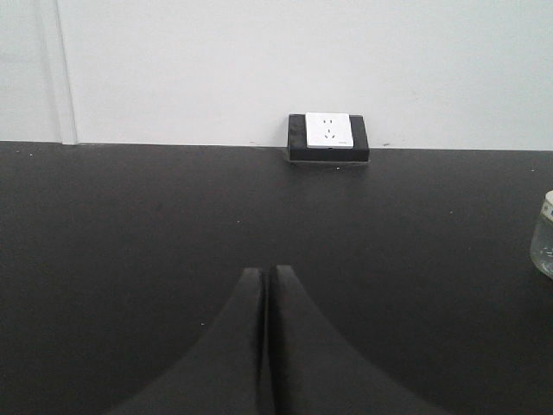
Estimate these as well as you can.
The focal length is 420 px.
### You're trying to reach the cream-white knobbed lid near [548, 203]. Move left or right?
Right

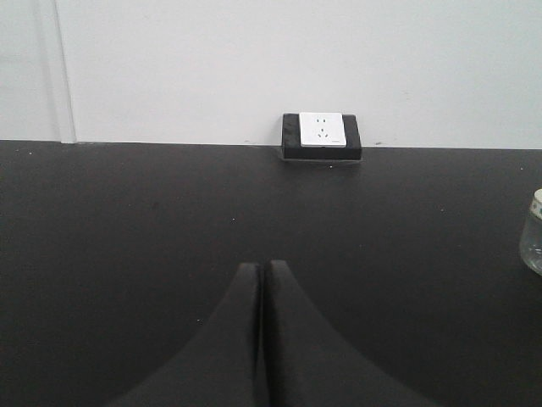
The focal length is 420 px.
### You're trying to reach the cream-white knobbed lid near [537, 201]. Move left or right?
Right

